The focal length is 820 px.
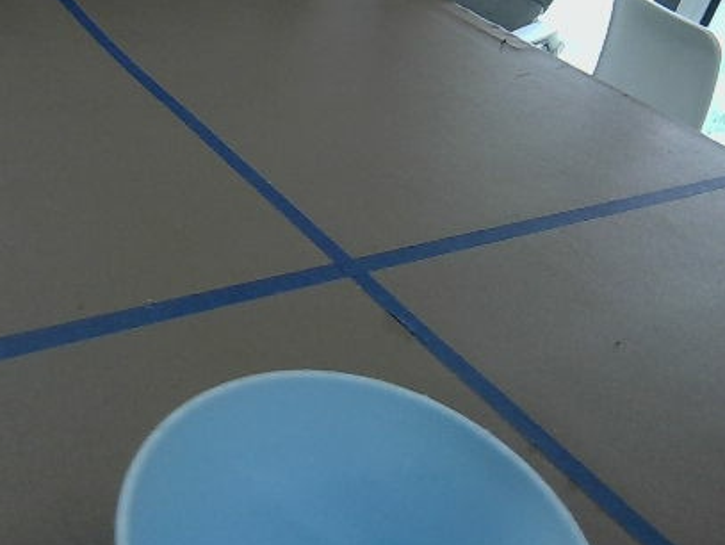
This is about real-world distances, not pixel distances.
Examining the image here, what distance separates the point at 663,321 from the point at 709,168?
237 mm

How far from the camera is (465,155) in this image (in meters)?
0.492

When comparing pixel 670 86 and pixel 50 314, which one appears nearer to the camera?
pixel 50 314

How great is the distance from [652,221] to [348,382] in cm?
36.7

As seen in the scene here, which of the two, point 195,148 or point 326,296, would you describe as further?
point 195,148

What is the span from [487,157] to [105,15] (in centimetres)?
26.6

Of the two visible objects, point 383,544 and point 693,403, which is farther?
point 693,403

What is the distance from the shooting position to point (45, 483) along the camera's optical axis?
0.722 ft

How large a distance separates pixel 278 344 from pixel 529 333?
113 mm

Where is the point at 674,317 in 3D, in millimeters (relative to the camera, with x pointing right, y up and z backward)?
(144, -21, -396)

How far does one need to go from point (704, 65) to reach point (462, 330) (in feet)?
4.055

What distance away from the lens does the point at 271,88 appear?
499mm

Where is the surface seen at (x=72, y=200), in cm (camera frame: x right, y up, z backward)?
(-12.3, 3.1, -33.8)

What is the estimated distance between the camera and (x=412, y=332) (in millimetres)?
329

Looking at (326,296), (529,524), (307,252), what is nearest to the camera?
(529,524)

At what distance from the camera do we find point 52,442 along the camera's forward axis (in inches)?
9.14

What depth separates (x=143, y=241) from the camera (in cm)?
32.8

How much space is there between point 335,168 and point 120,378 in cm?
20.3

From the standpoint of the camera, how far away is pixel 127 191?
0.356 metres

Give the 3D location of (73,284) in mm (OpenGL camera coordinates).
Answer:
(-106, -4, -294)

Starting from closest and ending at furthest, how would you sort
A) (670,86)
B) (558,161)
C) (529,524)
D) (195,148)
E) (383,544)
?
(529,524) → (383,544) → (195,148) → (558,161) → (670,86)

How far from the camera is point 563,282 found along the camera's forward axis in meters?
0.397

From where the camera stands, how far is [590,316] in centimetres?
37.7
